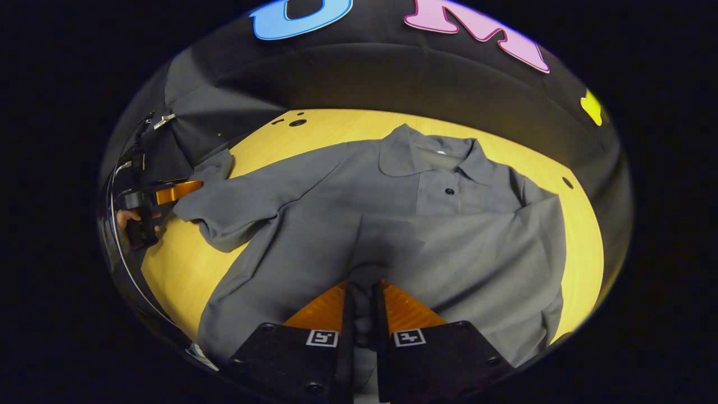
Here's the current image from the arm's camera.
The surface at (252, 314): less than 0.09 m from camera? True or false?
false
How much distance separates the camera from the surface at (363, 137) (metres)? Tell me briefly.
The distance between the lens and the surface at (363, 137) is 0.360 m.
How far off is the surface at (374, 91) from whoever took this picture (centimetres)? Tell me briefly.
The surface at (374, 91) is at a depth of 38.9 cm.
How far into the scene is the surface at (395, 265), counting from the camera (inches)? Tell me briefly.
The distance from the camera to the surface at (395, 265) is 6.7 in.
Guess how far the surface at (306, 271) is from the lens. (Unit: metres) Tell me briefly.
Along the camera's viewing axis, the surface at (306, 271) is 0.169 m out.
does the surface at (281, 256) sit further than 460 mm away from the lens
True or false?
false
